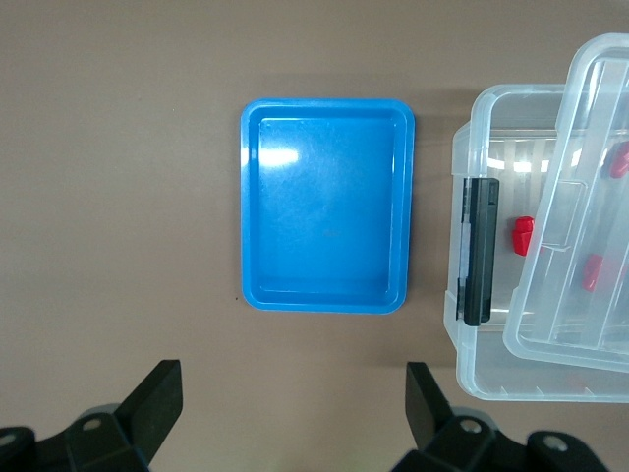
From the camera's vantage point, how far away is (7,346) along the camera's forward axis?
686 mm

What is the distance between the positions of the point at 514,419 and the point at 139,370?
67.5 cm

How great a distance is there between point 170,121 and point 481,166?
47.6 centimetres

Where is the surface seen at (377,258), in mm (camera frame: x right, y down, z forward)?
(100, 30, 633)

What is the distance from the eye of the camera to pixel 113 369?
68.4cm

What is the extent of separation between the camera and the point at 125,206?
0.640 metres

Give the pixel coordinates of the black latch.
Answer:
[479, 251]

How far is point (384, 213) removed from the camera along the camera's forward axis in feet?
2.040

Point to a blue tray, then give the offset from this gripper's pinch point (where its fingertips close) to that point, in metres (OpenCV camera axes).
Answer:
(251, 198), offset (-0.096, -0.130, 0.448)

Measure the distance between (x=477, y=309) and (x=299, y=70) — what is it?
43.7 centimetres

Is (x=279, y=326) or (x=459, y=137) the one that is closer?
(x=459, y=137)

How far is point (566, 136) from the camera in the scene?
1.396 ft

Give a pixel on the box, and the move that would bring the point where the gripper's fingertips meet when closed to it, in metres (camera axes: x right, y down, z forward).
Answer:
(473, 374), offset (0.209, 0.109, 0.320)

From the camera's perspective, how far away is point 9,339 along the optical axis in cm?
68.4

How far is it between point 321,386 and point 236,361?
0.158 metres

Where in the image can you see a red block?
(520, 234)

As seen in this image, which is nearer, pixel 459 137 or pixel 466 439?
pixel 466 439

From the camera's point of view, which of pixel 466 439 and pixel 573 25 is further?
pixel 573 25

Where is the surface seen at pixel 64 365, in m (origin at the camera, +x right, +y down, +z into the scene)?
(-0.461, 0.228, 0.687)

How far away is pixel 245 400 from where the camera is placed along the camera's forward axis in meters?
0.682

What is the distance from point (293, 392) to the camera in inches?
26.60
